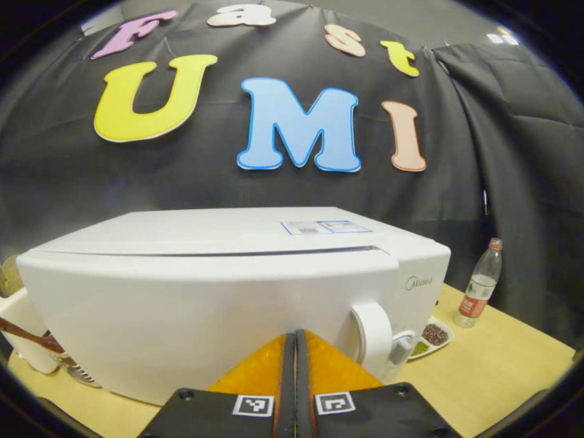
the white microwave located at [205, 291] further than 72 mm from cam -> yes
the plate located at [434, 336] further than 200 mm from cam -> yes
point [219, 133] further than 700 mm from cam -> no
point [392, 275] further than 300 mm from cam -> no
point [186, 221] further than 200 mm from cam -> yes
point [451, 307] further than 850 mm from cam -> no
